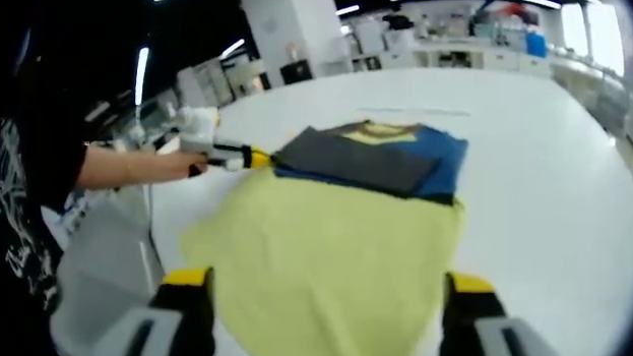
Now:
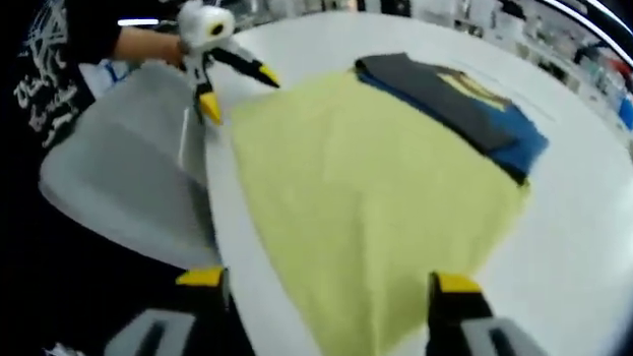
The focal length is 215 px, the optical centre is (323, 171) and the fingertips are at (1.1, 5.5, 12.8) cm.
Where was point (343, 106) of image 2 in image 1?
[270, 211]
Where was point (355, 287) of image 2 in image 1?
out of view
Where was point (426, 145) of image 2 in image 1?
[351, 218]
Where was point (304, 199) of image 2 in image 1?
[267, 308]
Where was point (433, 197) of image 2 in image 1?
[371, 263]
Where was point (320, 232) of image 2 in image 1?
[289, 329]
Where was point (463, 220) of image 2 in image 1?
[405, 268]
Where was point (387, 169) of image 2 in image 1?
[324, 257]
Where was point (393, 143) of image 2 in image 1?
[322, 230]
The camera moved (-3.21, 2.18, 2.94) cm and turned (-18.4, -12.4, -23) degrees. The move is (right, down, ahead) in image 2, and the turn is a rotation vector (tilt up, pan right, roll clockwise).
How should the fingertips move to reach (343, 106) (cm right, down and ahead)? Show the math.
Same point in image 1: (270, 211)
Lens distortion: too large to triangulate
Depth by eye ~ 26.6 cm
Right of the camera ~ 2.6 cm
Down from the camera ~ -8.4 cm
Offset = (right, down, depth) - fingertips = (2.6, -8.4, 26.6) - (1.1, 5.5, 12.8) = (1.5, -13.9, 13.8) cm
Between the fingers? no
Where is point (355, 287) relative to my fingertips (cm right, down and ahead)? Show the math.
Same point in image 1: out of view, so can't triangulate
Depth by eye ~ 12.8 cm
Right of the camera ~ 2.1 cm
Down from the camera ~ 7.8 cm
Offset = (right, down, depth) - fingertips = (2.1, 7.8, 12.8) - (1.1, 5.5, 12.8) = (1.0, 2.3, 0.0) cm
Between the fingers? no
